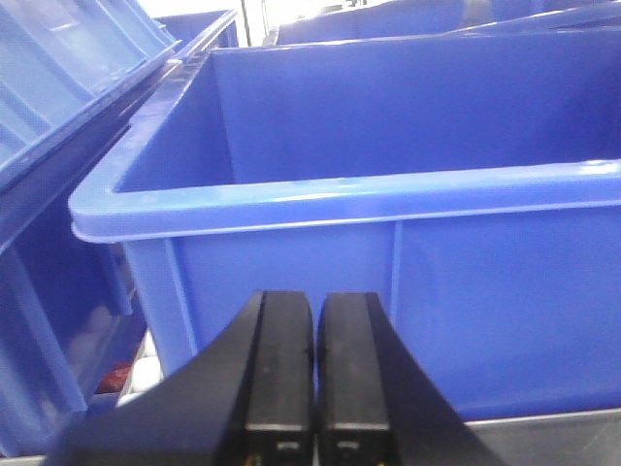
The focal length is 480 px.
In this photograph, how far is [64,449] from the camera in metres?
0.058

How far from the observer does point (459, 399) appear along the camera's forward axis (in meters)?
0.275

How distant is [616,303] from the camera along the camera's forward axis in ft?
0.797

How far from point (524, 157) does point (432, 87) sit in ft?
0.456

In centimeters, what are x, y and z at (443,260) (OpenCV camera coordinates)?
(6.7, 2.3, 22.3)

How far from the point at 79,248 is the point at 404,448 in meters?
0.322

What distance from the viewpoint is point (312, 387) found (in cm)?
8.6

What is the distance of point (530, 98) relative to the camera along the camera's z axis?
0.527 metres

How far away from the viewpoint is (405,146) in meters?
0.546

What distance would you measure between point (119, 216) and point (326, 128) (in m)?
0.374

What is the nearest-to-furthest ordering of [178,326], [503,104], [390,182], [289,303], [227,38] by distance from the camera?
[289,303]
[390,182]
[178,326]
[503,104]
[227,38]

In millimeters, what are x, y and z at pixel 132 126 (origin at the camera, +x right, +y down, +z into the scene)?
(-98, -50, 282)

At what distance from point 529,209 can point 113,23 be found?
17.19 inches

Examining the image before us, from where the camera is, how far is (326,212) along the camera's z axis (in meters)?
0.196

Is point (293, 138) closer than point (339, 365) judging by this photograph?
No

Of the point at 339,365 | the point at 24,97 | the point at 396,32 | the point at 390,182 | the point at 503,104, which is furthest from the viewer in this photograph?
the point at 396,32

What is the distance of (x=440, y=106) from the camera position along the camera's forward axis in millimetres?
528

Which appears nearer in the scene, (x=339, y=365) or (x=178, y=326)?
(x=339, y=365)

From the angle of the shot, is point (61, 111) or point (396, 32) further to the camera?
point (396, 32)

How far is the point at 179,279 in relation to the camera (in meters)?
0.213

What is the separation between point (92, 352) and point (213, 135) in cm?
21.3

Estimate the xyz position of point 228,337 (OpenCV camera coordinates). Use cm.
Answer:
(-1.4, 2.5, 9.6)

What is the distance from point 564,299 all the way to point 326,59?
0.348 m
